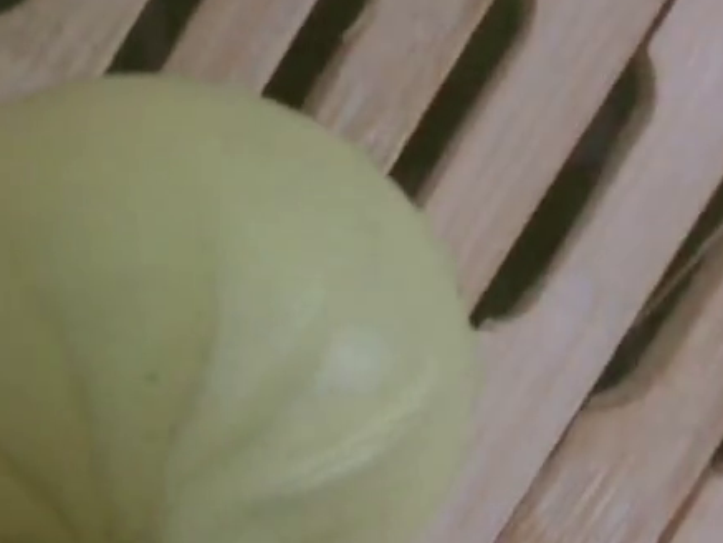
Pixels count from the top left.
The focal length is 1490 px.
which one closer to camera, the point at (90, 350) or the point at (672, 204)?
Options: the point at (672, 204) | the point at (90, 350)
the point at (90, 350)
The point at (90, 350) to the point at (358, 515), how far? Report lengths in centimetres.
2.5 cm
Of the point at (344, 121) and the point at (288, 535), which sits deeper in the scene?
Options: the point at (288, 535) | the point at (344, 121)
the point at (344, 121)
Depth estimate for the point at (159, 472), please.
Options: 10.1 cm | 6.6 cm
10.1 cm
